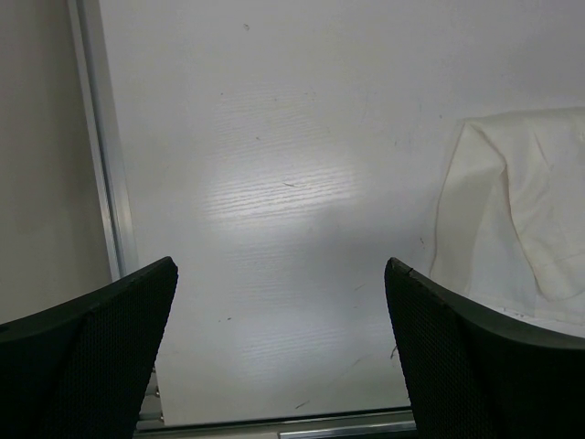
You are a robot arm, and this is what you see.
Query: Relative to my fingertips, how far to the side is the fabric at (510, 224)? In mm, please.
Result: Approximately 220 millimeters right.
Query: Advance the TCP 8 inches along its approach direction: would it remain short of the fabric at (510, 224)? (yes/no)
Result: No.
